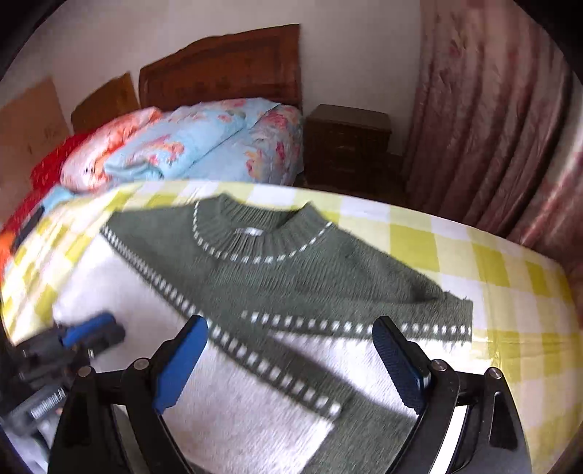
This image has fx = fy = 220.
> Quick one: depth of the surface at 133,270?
Approx. 18 centimetres.
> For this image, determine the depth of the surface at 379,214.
Approx. 24 centimetres.
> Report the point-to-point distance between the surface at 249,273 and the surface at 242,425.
Approx. 12 centimetres.
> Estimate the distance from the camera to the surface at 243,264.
Approx. 19 centimetres.
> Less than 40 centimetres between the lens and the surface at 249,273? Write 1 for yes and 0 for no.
1
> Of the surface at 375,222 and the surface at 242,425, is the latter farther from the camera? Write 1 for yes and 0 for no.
0
